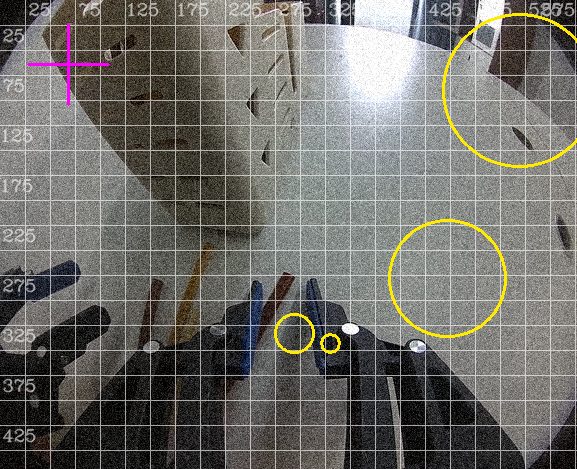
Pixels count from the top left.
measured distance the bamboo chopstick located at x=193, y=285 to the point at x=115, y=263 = 9 centimetres.
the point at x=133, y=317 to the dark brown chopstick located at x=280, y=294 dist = 11 centimetres.
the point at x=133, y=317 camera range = 13 centimetres.
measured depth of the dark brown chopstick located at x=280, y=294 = 13 centimetres.
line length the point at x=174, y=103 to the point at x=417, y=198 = 16 centimetres.
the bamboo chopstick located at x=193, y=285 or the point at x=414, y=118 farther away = The point at x=414, y=118.
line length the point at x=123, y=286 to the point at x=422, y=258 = 22 centimetres.
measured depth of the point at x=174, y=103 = 6 centimetres.
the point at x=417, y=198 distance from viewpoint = 15 centimetres.
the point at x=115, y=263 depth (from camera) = 15 centimetres.
